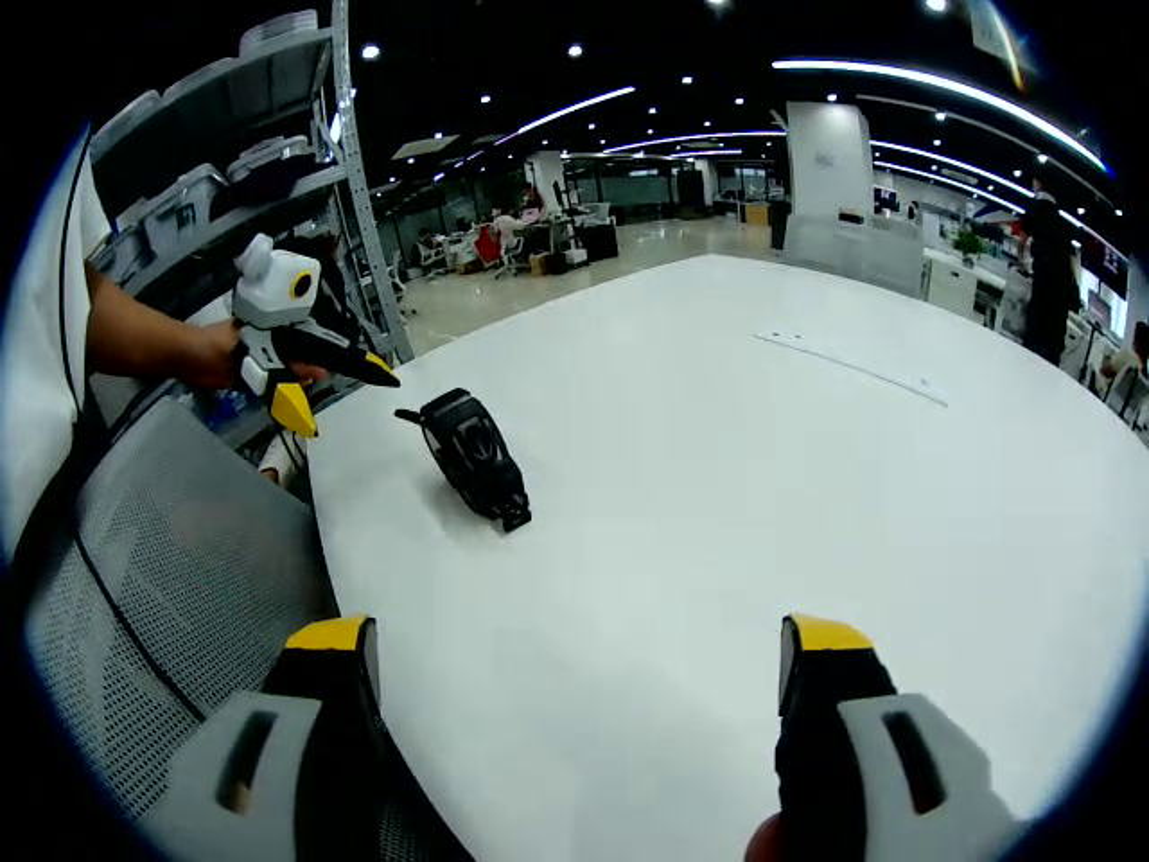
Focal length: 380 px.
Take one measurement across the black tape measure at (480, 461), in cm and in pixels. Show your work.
Actual size ≈ 11.4 cm
Opposite edges: (432, 401), (528, 521)
Size in pixels = √((528 - 432)² + (521 - 401)²) = 154 px
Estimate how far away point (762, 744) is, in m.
0.126
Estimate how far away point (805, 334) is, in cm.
47.7
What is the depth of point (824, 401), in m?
0.339
